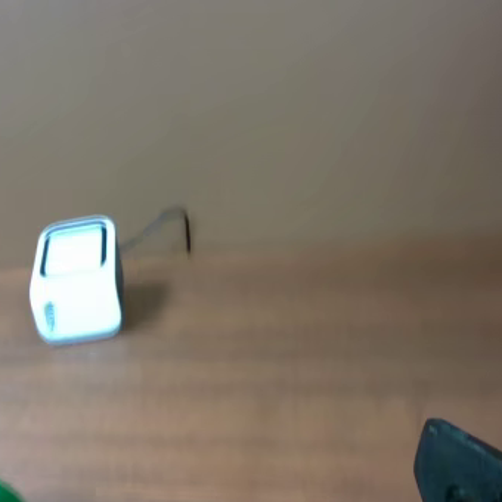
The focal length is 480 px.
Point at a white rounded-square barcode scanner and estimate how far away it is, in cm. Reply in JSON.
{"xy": [77, 287], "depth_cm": 48.2}
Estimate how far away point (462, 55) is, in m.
0.492
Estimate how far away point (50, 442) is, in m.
0.368
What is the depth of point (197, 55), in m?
0.537
